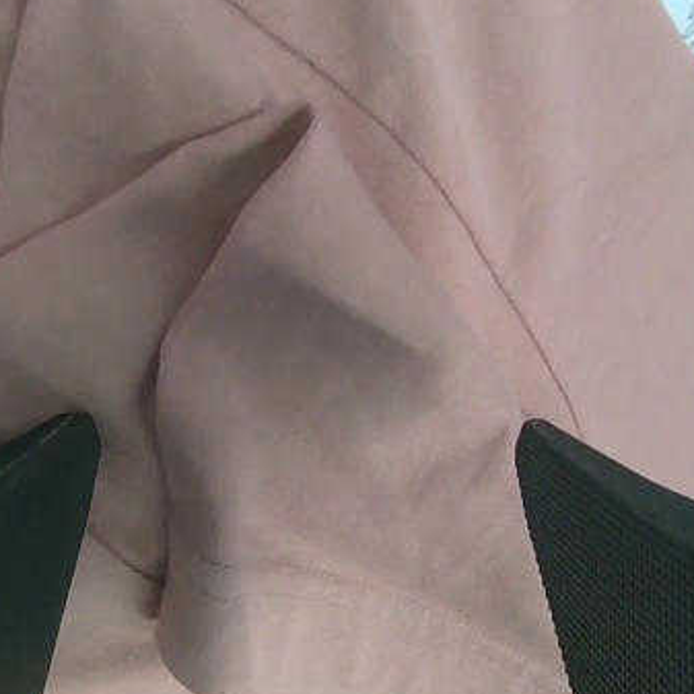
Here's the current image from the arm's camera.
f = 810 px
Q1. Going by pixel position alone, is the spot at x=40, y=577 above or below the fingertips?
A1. Below.

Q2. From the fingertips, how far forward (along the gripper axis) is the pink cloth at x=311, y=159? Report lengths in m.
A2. Approx. 0.032 meters.

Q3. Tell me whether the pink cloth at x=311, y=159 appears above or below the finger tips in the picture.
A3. Above.

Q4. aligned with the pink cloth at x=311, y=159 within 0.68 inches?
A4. No.

